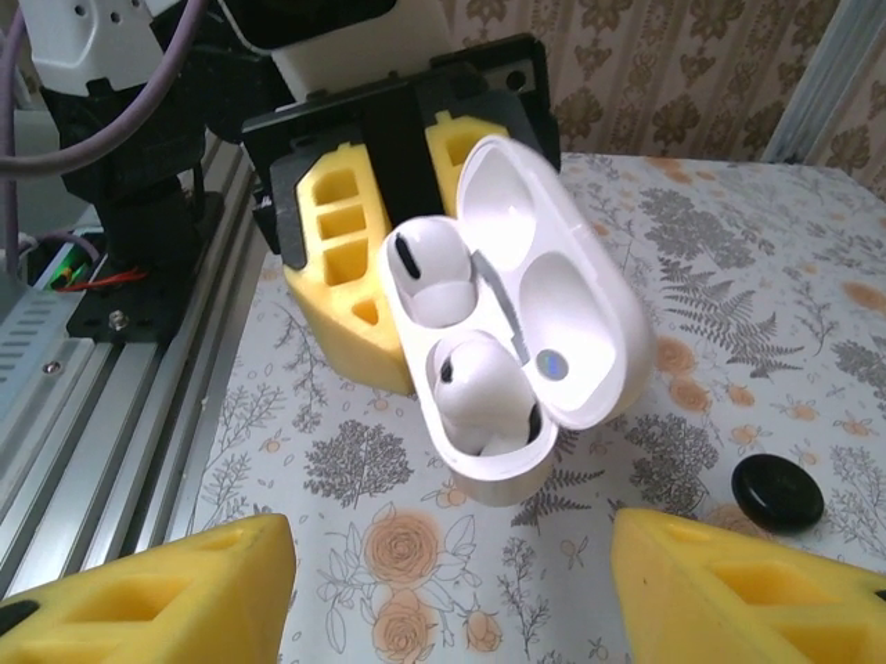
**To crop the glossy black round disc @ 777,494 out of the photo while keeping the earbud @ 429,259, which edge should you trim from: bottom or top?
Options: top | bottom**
bottom

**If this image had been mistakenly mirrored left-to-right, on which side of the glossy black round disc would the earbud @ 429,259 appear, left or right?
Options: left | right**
right

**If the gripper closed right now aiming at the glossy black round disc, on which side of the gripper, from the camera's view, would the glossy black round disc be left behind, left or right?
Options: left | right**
right

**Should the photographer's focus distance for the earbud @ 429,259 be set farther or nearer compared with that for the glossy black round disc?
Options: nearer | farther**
nearer

